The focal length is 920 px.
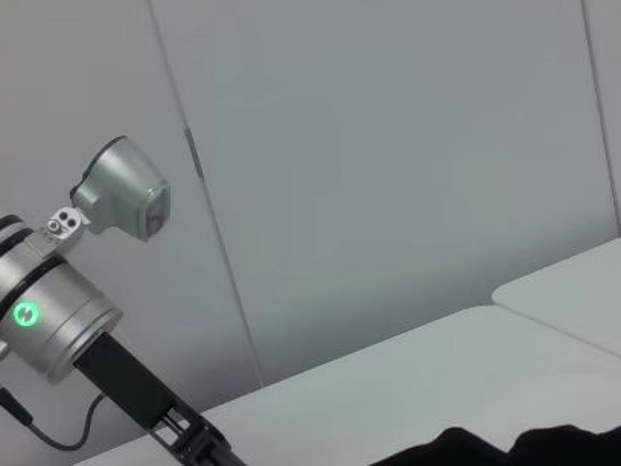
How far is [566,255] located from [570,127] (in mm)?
128

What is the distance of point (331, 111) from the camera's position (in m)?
0.81

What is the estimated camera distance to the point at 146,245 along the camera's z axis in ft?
2.60

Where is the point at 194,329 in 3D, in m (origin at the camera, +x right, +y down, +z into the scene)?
(-0.104, 0.086, 0.821)

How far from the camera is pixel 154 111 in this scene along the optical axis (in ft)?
2.52

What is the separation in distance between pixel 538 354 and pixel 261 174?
0.28 m

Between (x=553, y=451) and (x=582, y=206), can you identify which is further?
(x=582, y=206)

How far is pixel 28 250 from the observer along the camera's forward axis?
1.574ft

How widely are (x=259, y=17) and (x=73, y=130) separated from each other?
0.18m

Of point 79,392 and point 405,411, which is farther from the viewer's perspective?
point 79,392

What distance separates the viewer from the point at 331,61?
0.80m

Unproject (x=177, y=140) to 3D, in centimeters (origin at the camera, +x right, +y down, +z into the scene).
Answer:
(-11.2, -7.8, 78.0)

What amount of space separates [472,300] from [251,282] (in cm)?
22.3

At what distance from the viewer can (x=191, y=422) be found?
0.49 m

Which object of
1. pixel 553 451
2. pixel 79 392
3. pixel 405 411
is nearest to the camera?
pixel 553 451

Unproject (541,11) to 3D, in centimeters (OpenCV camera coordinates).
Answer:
(21.1, -20.3, 84.8)

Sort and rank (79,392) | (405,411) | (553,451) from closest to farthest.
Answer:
(553,451) → (405,411) → (79,392)

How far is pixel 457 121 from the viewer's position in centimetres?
84.9

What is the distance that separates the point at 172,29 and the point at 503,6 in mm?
300

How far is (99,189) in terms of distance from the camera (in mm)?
525

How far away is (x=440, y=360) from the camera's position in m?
0.74

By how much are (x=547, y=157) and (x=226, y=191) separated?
314 mm

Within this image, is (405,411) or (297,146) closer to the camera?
(405,411)
